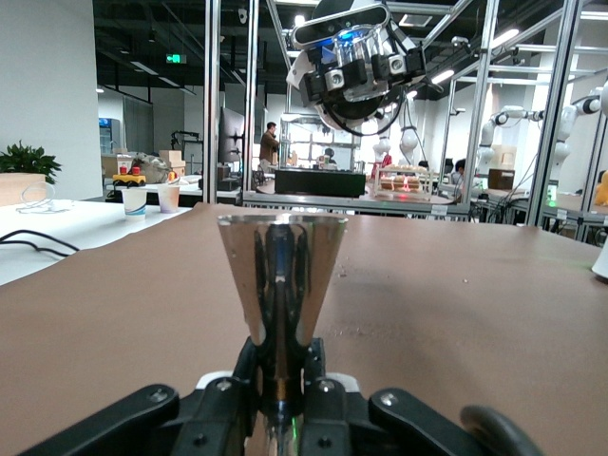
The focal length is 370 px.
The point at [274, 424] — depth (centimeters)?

11.9 centimeters

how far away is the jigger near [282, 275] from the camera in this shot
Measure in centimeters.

10.4 centimeters

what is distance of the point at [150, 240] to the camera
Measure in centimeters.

77.7 centimeters

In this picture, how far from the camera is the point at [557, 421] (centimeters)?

28.7 centimeters

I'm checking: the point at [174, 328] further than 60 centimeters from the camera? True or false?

false

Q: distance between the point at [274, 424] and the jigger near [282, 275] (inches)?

2.0 inches

